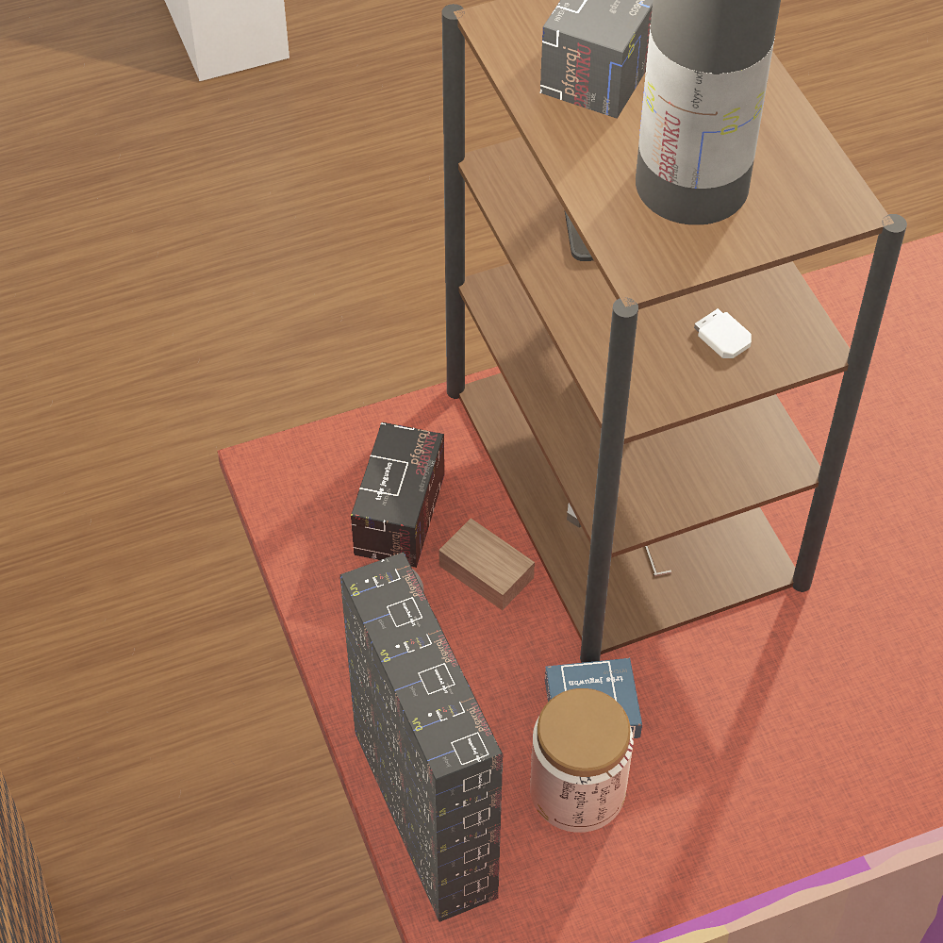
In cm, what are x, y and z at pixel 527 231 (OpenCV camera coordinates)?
(4.9, -20.9, 173.2)

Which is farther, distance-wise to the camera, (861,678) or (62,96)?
(62,96)

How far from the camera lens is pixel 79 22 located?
3518mm

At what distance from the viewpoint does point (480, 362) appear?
3.08 m

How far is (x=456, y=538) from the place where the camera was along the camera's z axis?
6.317 ft

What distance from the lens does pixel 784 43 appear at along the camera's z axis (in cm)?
349.0

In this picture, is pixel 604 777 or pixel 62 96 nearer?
pixel 604 777

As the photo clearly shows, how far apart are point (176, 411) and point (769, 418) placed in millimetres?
1395

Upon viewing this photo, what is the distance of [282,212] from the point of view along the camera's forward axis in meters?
3.26

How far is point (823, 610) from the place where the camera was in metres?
1.91

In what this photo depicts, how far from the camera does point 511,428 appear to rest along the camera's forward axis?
202.8cm

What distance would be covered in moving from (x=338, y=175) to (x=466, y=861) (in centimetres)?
185.7

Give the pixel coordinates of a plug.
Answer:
(723, 334)

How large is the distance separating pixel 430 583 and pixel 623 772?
1.027ft

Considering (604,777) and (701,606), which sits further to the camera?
(701,606)

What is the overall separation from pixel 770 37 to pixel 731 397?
13.48 inches

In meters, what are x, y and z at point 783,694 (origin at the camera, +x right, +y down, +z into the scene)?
(0.291, 0.208, 1.859)

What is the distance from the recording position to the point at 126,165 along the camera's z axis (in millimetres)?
3316
